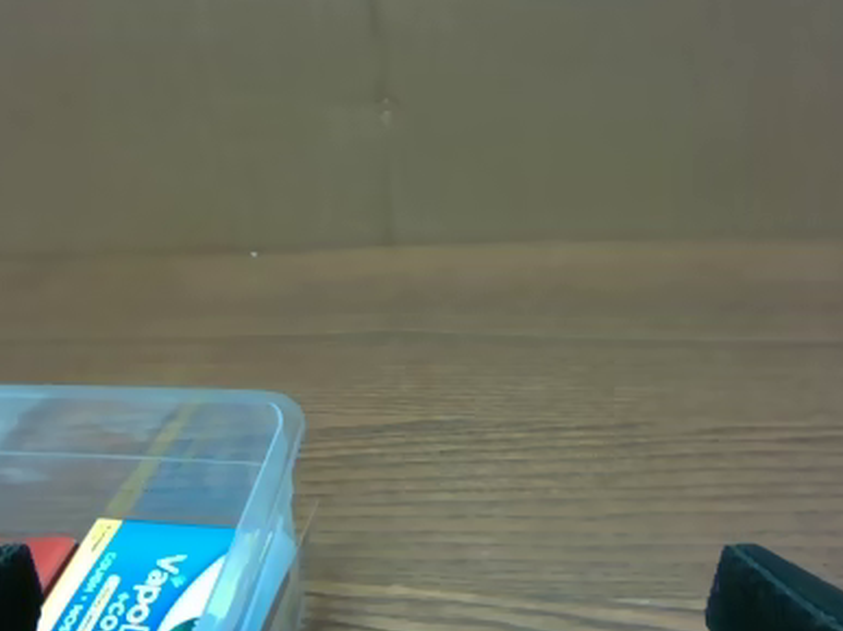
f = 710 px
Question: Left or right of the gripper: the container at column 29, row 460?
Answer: Left.

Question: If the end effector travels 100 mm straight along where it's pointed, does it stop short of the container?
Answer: Yes.

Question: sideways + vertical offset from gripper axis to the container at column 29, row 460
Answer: 155 mm to the left; 119 mm down.

